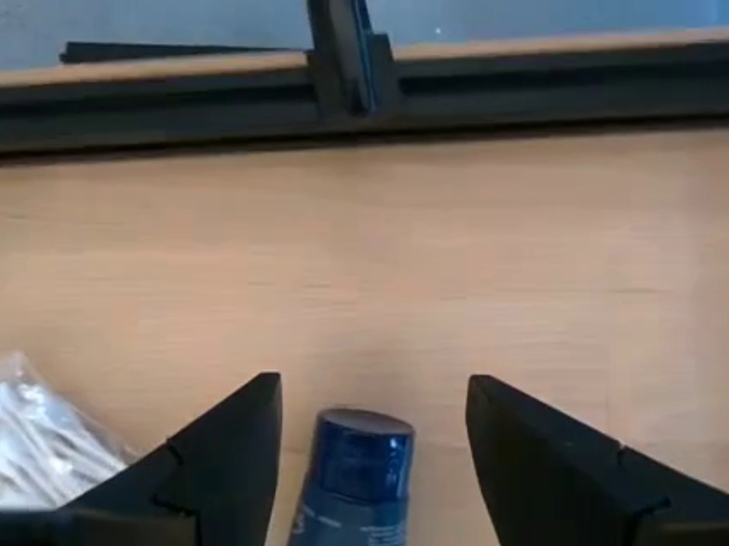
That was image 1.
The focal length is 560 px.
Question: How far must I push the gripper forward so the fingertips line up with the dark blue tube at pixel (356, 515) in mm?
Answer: 20 mm

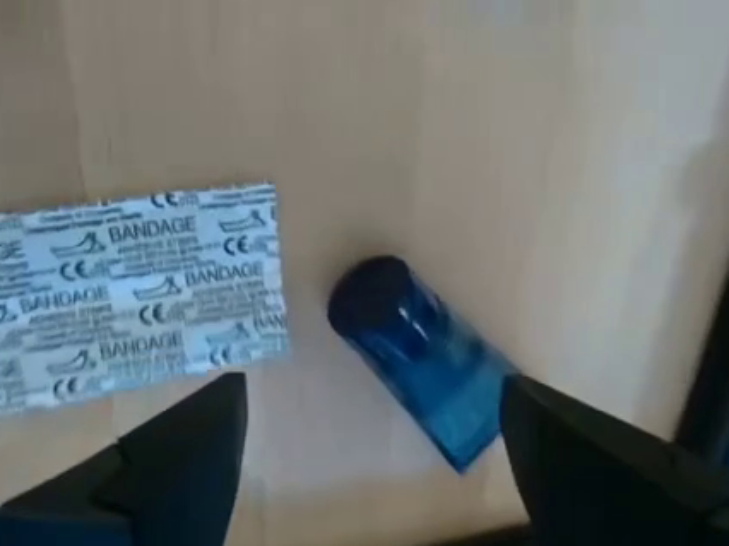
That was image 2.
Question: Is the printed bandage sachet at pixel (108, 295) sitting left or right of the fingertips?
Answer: left

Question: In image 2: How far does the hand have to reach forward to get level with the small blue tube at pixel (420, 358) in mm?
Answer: 62 mm

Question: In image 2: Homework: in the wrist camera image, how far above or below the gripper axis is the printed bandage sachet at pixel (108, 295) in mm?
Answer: up: 4 mm

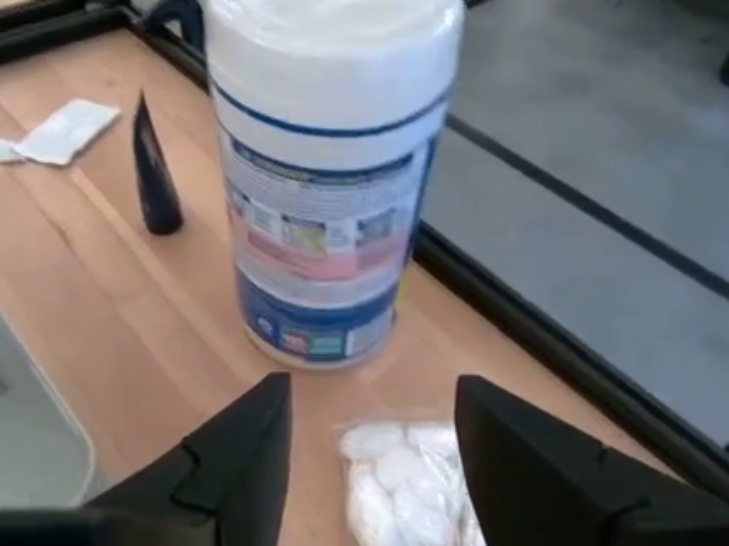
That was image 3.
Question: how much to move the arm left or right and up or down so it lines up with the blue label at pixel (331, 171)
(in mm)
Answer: left: 9 mm, up: 27 mm

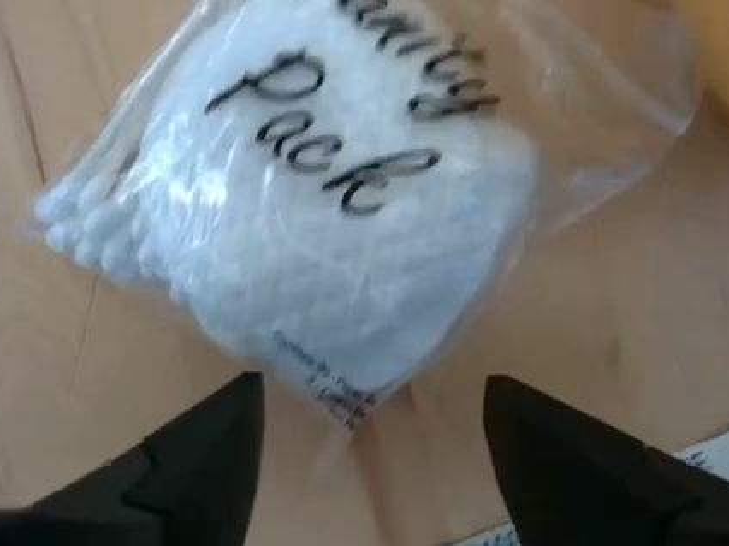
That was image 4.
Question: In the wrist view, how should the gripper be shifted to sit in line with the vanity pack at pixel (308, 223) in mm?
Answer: left: 13 mm, up: 36 mm

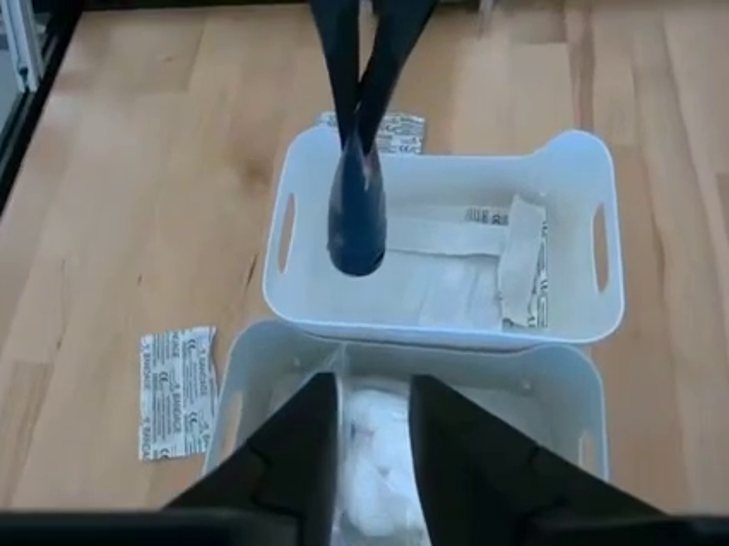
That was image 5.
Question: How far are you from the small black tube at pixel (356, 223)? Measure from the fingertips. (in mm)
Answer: 140 mm

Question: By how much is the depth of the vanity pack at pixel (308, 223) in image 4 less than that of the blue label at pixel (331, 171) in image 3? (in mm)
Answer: 135 mm

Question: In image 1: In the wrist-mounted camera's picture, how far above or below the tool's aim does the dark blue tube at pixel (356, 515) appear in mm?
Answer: down: 46 mm

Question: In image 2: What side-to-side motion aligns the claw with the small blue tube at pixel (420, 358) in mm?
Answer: right: 18 mm

